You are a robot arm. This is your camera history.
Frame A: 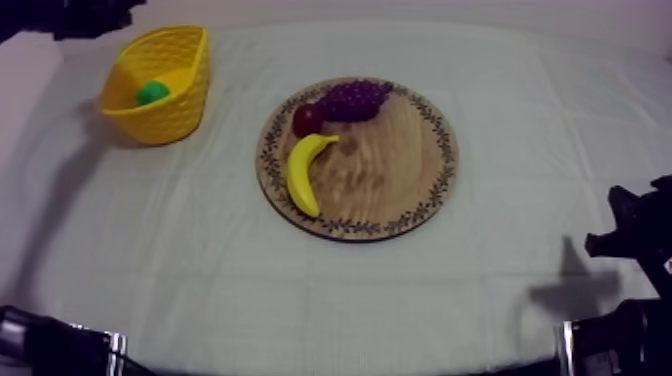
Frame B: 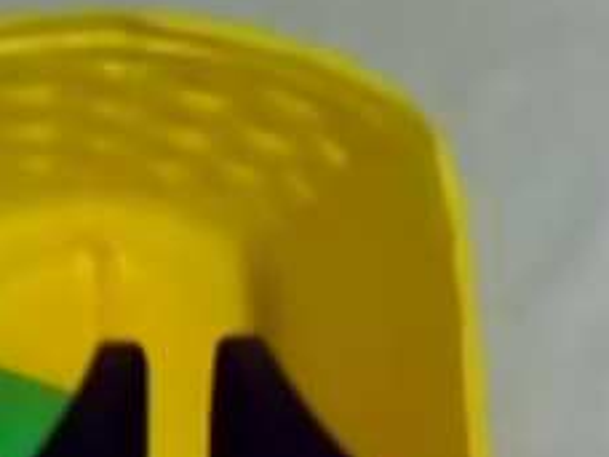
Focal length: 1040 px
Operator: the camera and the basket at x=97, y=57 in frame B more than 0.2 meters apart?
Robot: yep
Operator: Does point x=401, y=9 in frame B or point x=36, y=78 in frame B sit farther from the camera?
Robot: point x=401, y=9 in frame B
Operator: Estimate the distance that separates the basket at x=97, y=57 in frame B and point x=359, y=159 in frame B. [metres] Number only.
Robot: 0.08
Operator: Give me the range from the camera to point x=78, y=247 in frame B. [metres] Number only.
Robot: 0.37
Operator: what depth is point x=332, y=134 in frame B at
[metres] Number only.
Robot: 0.31
